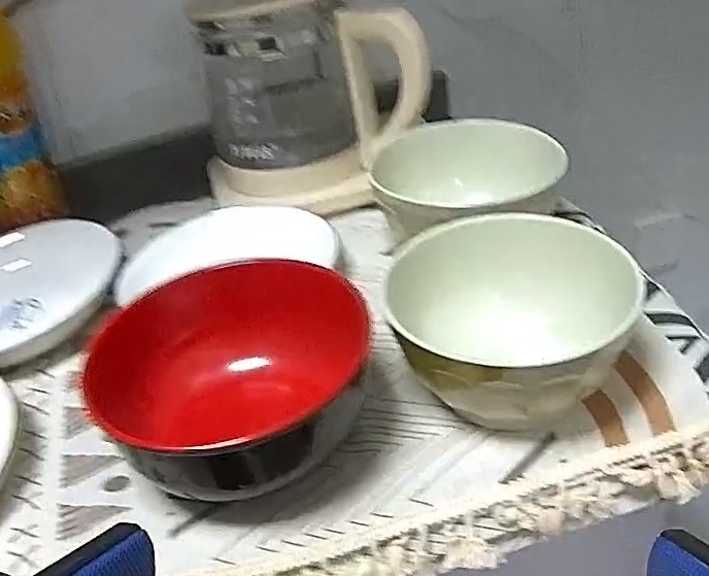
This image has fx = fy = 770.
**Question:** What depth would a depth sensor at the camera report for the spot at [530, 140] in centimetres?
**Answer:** roughly 61.5 centimeters

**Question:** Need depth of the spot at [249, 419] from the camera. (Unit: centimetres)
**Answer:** roughly 46.5 centimeters

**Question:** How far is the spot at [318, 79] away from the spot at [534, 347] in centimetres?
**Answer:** roughly 29.8 centimeters

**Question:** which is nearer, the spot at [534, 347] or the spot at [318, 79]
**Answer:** the spot at [534, 347]

